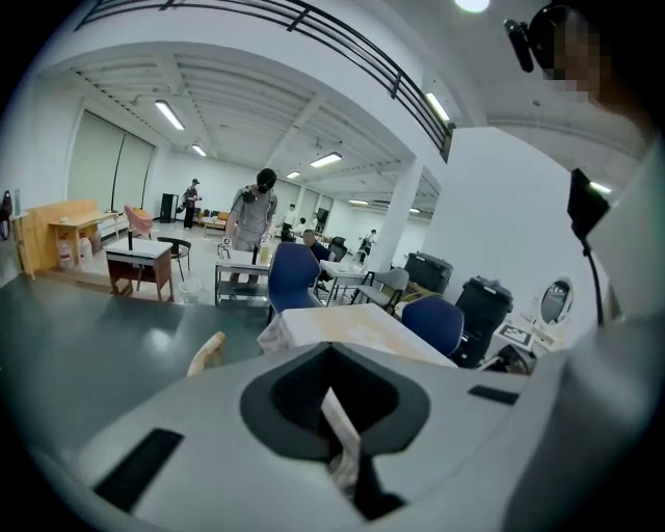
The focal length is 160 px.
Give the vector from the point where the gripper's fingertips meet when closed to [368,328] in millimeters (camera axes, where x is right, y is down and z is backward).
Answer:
(173, 237, -568)

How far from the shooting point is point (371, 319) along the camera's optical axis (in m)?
0.759

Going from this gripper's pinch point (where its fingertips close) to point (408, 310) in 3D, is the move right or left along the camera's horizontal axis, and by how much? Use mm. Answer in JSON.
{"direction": "right", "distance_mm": 558}

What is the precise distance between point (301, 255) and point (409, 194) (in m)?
1.810

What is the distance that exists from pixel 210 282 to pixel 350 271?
2.112 meters

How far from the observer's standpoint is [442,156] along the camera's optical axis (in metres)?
2.204

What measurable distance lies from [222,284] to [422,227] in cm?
561.3

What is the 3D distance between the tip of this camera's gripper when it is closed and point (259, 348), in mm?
1269

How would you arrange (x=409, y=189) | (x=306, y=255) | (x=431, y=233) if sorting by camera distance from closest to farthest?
(x=306, y=255) < (x=409, y=189) < (x=431, y=233)

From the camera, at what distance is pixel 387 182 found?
12.344ft

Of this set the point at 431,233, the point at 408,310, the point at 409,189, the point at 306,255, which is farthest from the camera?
the point at 431,233

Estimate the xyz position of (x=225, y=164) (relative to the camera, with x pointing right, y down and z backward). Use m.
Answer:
(-3.250, -3.199, -3.912)

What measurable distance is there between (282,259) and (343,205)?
4908mm

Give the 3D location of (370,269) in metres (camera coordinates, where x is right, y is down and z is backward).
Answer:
(0.617, 0.060, -2.286)

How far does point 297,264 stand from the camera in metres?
1.177

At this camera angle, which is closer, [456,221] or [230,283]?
[230,283]

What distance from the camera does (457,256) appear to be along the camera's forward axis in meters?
2.005

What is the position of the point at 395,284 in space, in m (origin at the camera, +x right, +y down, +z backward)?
(0.814, 0.228, -1.827)

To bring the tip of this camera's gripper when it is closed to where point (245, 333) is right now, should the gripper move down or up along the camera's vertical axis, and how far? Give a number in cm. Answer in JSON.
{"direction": "down", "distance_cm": 51.7}

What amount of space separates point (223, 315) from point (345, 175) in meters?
4.179

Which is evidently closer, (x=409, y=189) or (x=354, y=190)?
(x=409, y=189)

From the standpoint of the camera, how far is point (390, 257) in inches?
87.49

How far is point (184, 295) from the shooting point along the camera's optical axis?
1.386 meters

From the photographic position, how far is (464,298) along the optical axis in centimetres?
136.7

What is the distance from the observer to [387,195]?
15.485 ft

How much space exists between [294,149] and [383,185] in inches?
101.96

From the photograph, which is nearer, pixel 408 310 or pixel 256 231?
pixel 408 310
